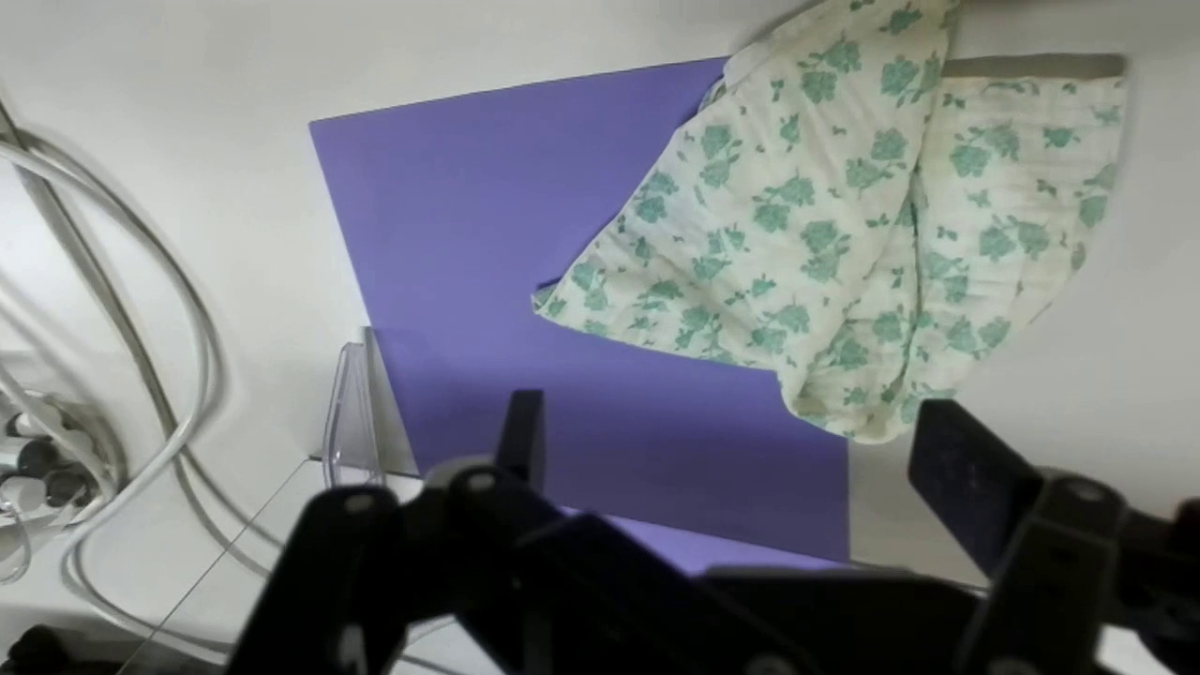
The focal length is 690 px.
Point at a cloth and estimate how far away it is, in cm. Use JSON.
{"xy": [806, 206], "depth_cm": 28.4}
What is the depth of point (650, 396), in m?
0.38
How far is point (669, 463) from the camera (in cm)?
40.0
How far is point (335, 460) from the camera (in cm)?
44.4
